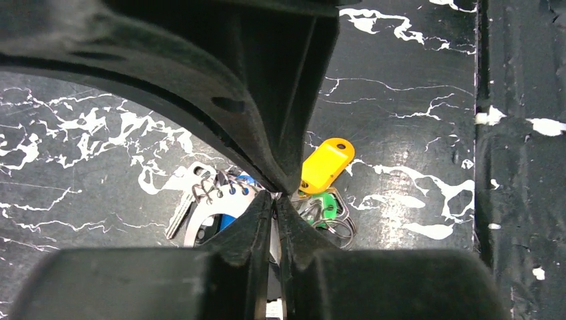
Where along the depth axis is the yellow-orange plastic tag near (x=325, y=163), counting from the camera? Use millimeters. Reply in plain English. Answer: Measured from the camera, the yellow-orange plastic tag near (x=325, y=163) is 176 mm away.
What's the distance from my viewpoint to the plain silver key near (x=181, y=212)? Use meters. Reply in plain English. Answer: The plain silver key near (x=181, y=212) has a depth from the camera of 0.187 m.
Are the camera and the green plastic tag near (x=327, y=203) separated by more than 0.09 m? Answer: Yes
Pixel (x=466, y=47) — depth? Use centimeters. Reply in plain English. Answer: The camera sees pixel (x=466, y=47) at a depth of 20.2 cm.
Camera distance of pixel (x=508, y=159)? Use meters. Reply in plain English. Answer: From where the picture was taken, pixel (x=508, y=159) is about 0.176 m away.
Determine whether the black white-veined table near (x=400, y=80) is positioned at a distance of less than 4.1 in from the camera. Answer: No
